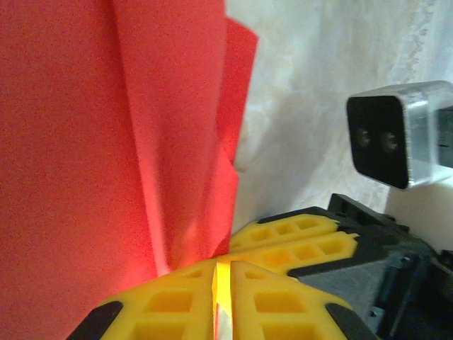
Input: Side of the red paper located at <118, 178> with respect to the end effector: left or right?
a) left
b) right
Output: a) left
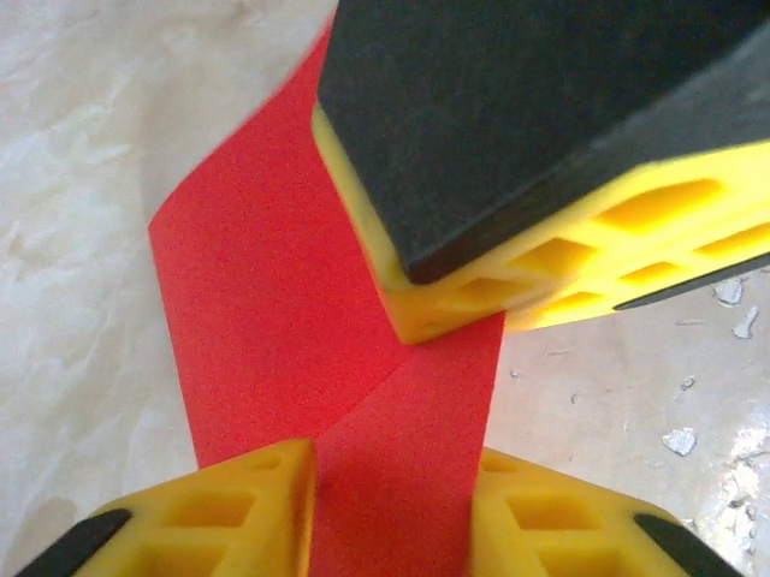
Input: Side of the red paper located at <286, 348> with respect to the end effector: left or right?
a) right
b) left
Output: b) left
